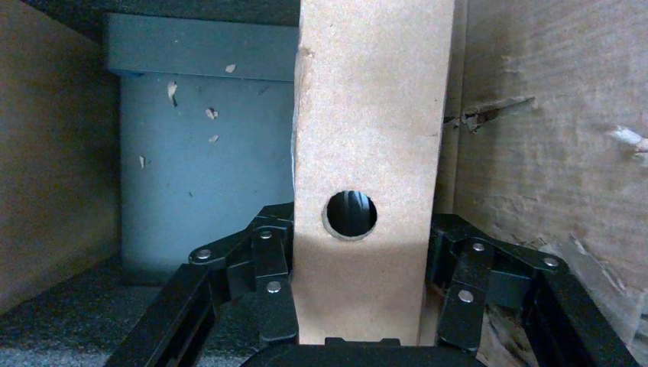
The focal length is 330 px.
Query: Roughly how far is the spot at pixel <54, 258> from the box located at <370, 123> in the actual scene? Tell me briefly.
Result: approx 26.5 cm
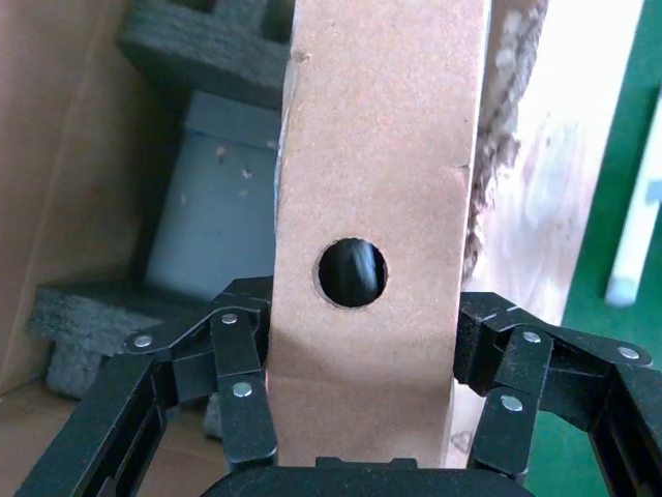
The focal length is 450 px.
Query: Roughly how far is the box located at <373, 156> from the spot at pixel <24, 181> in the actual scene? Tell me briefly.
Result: approx 32.0 cm
